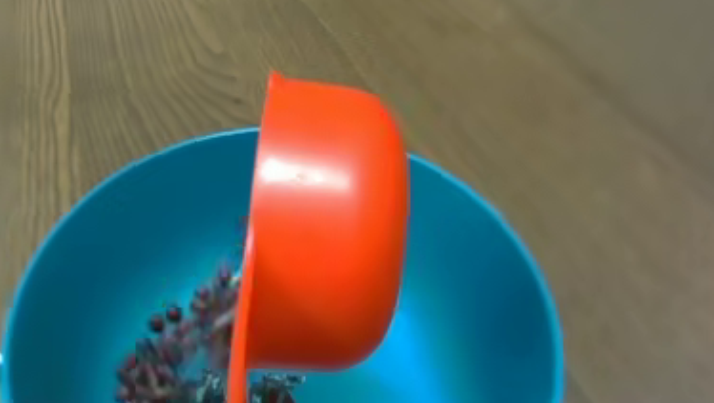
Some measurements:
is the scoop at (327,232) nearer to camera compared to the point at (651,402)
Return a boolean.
true
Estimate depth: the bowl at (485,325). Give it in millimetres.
~226 mm
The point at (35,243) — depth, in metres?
~0.325 m
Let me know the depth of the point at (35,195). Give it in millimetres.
~351 mm
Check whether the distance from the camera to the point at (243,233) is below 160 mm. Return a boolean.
false
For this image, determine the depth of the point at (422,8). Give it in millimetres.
~551 mm
